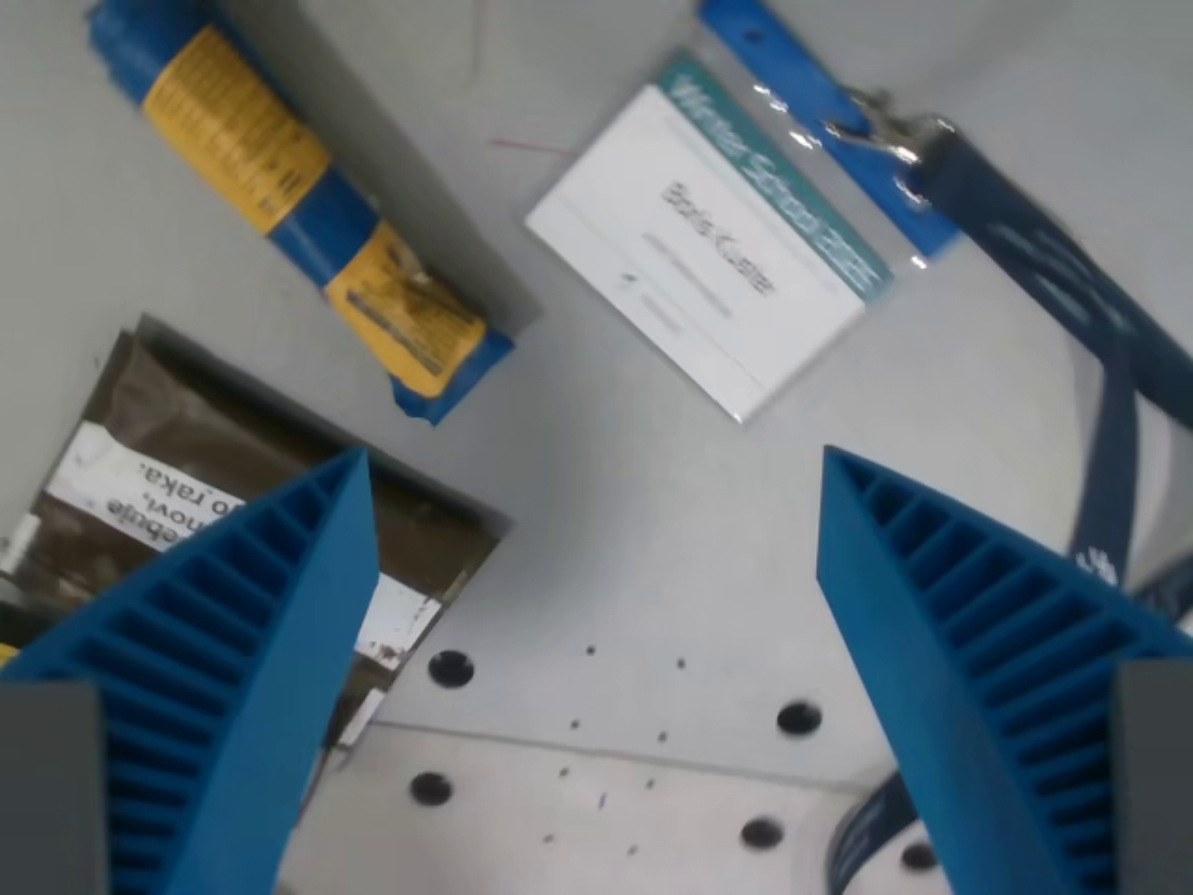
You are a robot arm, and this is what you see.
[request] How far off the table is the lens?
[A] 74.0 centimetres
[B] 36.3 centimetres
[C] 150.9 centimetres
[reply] B
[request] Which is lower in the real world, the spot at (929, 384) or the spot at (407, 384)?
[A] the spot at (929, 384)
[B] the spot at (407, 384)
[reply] A
